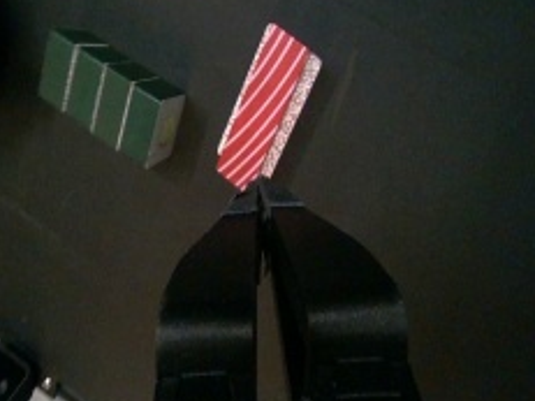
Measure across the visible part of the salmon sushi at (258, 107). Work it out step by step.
Real size ~ 3.6 cm
Opposite edges: (237, 98), (294, 123)
Apparent size = sqrt((294 - 237)**2 + (123 - 98)**2) = 62 px
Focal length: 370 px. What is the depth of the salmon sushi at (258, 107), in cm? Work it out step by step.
Depth = focal length * real size / apparent size = 370 * 3.6 / 62 = 21.5 cm
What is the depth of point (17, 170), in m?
0.306
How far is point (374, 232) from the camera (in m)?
0.232
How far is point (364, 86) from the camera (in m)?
0.223
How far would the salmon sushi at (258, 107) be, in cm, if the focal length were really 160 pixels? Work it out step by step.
Depth = focal length * real size / apparent size = 160 * 3.6 / 62 = 9.3 cm
